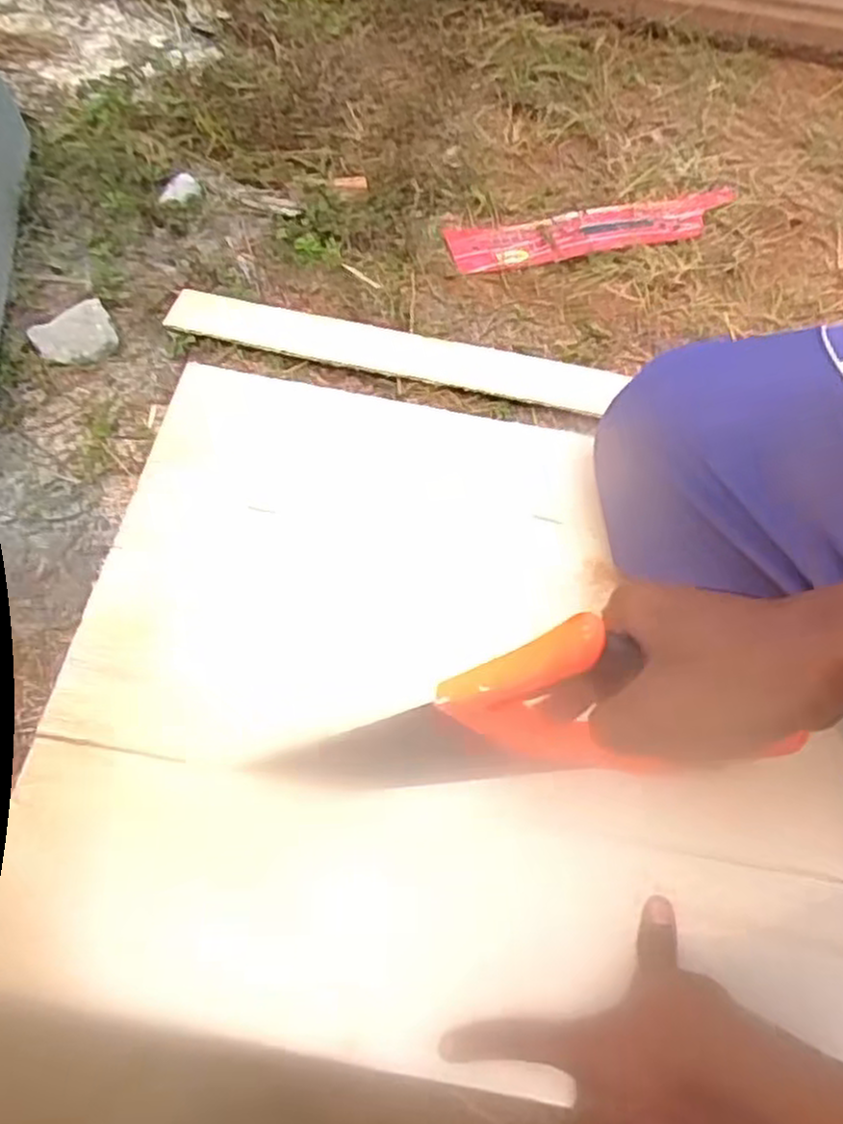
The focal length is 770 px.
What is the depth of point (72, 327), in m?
0.91
